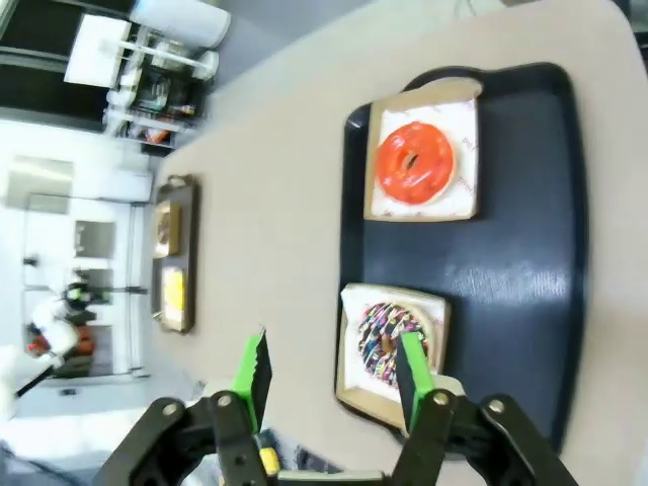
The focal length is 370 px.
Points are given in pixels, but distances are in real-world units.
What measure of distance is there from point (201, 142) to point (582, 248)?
825mm

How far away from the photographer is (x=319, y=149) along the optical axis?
20.93 inches

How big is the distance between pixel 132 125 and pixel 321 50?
7.341 feet

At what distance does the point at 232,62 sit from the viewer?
100.25 inches

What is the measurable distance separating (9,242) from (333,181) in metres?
4.027

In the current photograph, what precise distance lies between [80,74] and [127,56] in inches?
18.87

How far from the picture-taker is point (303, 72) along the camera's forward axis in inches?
75.36

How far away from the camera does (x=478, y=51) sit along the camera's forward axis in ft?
1.149

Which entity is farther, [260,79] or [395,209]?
[260,79]

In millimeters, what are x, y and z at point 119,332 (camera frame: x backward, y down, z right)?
(-3678, 922, -2337)

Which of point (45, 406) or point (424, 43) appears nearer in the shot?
point (424, 43)

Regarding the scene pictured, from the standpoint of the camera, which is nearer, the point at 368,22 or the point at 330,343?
the point at 330,343

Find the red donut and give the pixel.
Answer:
(415, 163)

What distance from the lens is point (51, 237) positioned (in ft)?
10.387

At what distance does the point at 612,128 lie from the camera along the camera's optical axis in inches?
9.84

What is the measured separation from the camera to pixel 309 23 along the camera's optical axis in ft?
6.249

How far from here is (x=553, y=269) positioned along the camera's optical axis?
291mm

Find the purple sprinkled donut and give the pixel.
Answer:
(390,339)

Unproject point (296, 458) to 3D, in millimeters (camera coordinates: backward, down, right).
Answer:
(-741, 467, -65)
